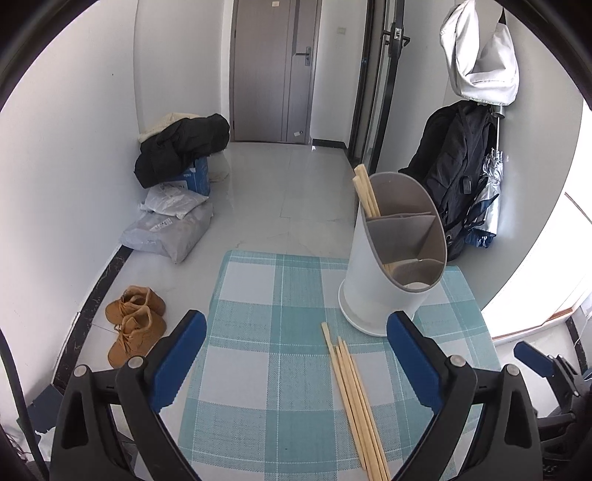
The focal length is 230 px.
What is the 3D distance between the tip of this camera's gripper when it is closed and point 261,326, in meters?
0.166

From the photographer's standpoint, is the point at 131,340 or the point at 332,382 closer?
the point at 332,382

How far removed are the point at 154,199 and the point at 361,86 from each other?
1.868 m

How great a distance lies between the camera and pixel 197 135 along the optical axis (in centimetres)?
87.3

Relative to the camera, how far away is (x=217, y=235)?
3.497 ft

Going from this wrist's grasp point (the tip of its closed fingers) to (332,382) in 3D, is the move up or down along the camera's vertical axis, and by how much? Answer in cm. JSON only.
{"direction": "down", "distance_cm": 11.5}

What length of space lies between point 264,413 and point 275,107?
2482 mm

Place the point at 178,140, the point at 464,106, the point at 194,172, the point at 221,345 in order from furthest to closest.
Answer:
1. the point at 194,172
2. the point at 178,140
3. the point at 464,106
4. the point at 221,345

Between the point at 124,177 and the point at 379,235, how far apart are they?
43.43 inches

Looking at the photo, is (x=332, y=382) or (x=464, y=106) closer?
(x=332, y=382)

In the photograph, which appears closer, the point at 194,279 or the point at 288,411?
the point at 288,411

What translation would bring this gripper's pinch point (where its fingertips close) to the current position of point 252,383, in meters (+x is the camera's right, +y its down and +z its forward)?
(-0.048, 0.111, 0.091)

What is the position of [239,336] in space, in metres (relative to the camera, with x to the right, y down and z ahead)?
(-0.069, 0.104, 0.265)

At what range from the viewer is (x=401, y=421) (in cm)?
18.7

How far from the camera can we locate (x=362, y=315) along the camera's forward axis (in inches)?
10.38

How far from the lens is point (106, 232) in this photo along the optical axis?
2.419 ft

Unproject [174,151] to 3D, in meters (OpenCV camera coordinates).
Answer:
(-0.532, -0.444, 0.832)

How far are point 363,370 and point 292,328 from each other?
0.347 ft

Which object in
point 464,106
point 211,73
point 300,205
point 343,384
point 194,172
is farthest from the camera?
point 211,73

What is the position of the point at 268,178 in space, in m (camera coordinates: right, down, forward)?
(-0.196, -0.533, 1.573)

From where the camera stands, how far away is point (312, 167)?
178.4 cm

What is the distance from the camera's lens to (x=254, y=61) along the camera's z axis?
165.6 cm

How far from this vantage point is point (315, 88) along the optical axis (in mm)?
1857

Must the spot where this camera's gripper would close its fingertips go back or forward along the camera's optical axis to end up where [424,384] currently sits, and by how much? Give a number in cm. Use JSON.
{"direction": "back", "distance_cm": 6.6}

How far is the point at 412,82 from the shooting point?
0.686 metres

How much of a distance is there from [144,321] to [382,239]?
0.740 m

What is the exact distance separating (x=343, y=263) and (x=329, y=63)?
7.457 feet
